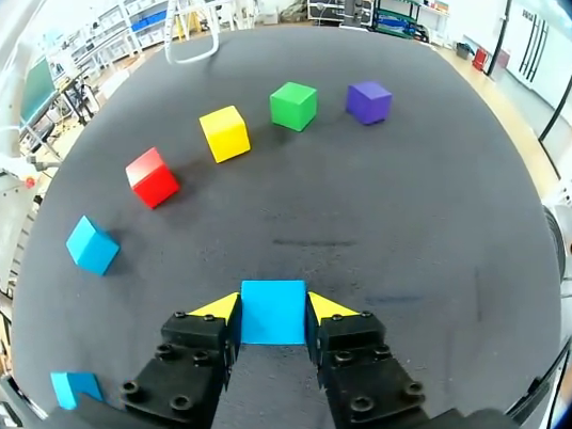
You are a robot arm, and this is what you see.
Say the depth of point (x=379, y=330). (Unit: inches)
Answer: 2.5
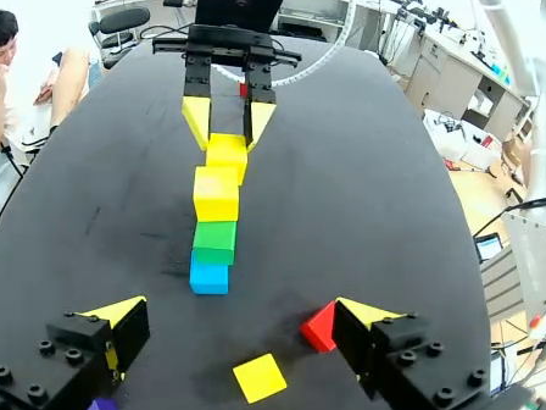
Say the depth of point (x=393, y=27). (Unit: inches)
Answer: 72.5
